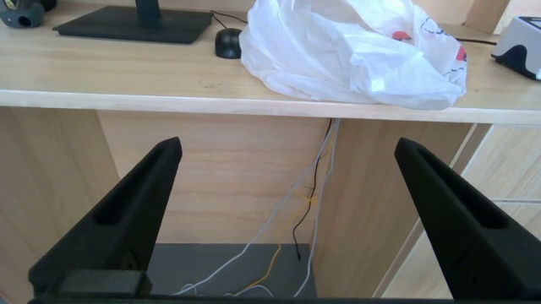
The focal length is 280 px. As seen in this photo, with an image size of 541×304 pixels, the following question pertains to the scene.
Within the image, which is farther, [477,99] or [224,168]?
[224,168]

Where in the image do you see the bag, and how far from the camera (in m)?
[355,51], 0.213 m

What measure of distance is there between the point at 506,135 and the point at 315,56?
11.94 inches

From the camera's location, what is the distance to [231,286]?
106.7 centimetres

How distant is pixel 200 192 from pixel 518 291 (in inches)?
39.58

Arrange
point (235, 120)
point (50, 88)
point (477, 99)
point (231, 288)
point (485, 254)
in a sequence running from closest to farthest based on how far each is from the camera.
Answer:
point (485, 254) → point (50, 88) → point (477, 99) → point (235, 120) → point (231, 288)

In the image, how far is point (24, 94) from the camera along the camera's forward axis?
29.7 cm

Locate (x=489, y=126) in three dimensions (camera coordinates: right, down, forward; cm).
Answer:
(29.6, -3.8, 35.8)

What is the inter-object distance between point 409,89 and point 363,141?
0.454 meters

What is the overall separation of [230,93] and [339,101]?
12.8 cm

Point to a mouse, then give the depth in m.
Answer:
(226, 42), 0.414 m

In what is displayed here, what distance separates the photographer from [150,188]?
0.307 feet

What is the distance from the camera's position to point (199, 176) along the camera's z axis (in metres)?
0.966

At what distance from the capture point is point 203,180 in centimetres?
98.0

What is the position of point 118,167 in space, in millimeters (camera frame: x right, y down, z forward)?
(-518, 44, 936)

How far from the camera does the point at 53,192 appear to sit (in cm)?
67.0

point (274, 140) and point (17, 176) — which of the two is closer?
point (17, 176)

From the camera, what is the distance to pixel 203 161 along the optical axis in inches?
36.55

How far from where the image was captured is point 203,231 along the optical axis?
115.5cm
